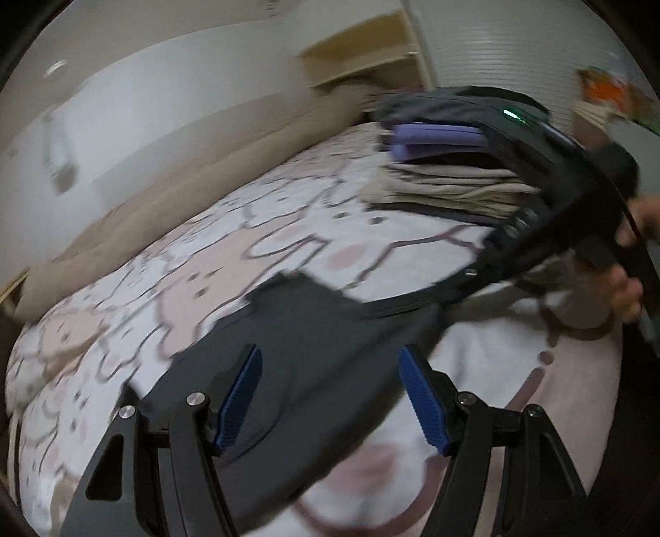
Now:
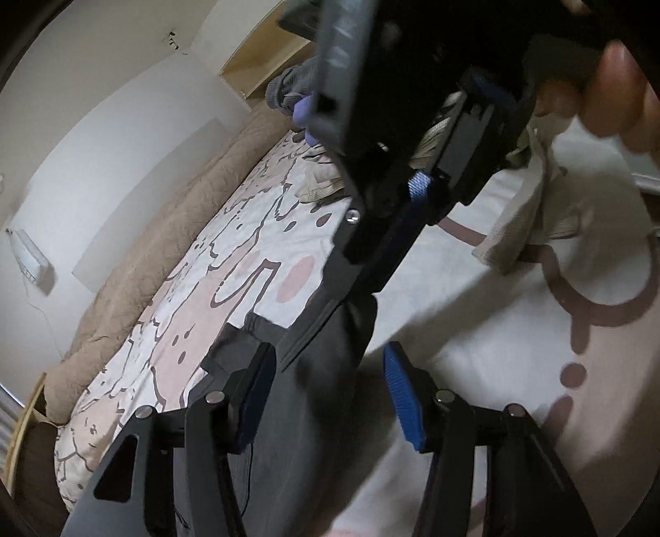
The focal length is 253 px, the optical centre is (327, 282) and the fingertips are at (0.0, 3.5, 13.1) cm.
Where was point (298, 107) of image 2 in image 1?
[402, 129]
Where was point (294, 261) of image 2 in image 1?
[346, 244]
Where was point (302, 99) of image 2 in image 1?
[408, 124]
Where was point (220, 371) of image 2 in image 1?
[266, 308]
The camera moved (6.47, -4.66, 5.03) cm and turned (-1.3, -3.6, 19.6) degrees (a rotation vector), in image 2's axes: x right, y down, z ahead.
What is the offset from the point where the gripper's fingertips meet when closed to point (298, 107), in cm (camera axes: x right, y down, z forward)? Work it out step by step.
Same point in image 1: (402, 129)
Lens distortion: too large to triangulate
Depth by eye ≈ 19.7 cm
Right of the camera ≈ -2.7 cm
Down from the camera ≈ -16.6 cm
Offset = (right, down, depth) - fingertips = (-2.7, -16.6, 19.7) - (0.0, 3.5, 13.1) = (-2.7, -20.1, 6.6) cm
Between the fingers? no
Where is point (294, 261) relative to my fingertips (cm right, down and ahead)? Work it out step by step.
Same point in image 1: (346, 244)
Lens distortion: small
With the camera's turn undone = (346, 244) rotated by (1.3, 3.6, -19.6) degrees = (347, 231)
Shift in x = 347 - 294 = 53 px
Pixels from centre = 347 - 327 = 20 px
Depth = (focal length · move right - pixels from centre · move ahead) / shift = (253 · 6.47 - 20 · 5.03) / 53 = (1636.91 - 100.6) / 53 = 1536.31 / 53 = 29.0 cm
Right of the camera = (x - centre x) · depth / focal length = (294 - 327) · 29.0 / 253 = -3.8 cm
Down from the camera = (y - centre y) · depth / focal length = (261 - 282) · 29.0 / 253 = -2.4 cm
Offset = (right, down, depth) - fingertips = (-3.8, -2.4, 29.0) - (0.0, 3.5, 13.1) = (-3.8, -5.9, 15.9) cm
Between the fingers? no
